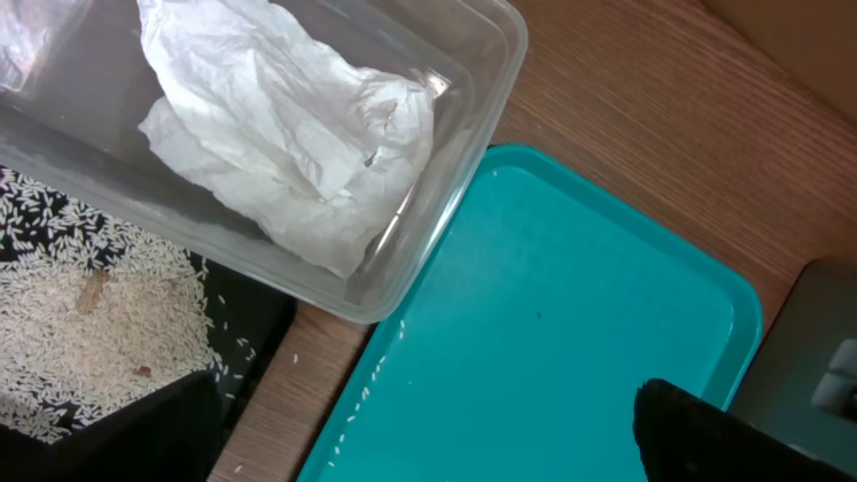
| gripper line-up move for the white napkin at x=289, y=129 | Left: 80 millimeters, then up: 21 millimeters |
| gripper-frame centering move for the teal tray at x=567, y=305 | Right: 112 millimeters, then down: 130 millimeters |
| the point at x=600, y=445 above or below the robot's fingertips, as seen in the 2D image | Below |
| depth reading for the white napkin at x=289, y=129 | 250 millimeters |
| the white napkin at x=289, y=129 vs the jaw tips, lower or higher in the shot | Higher |
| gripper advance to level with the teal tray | 225 millimeters |
